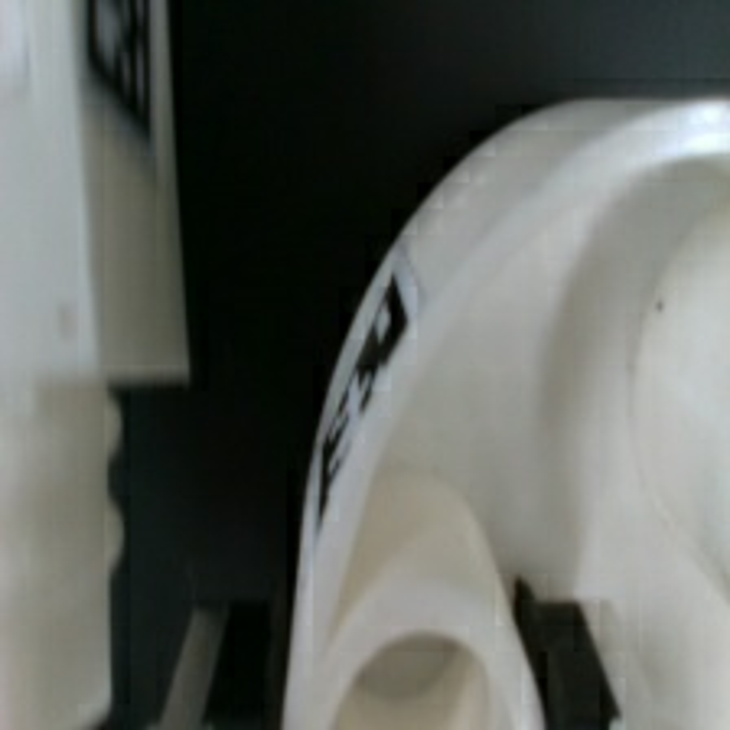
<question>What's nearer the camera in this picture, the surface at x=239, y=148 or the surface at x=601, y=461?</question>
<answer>The surface at x=239, y=148</answer>
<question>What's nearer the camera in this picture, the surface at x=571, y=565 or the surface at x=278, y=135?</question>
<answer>The surface at x=278, y=135</answer>
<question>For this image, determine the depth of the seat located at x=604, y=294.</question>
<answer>4.2 inches</answer>
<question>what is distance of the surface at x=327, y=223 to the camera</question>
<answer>3.6 inches</answer>
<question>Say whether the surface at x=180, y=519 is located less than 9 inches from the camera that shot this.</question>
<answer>Yep</answer>
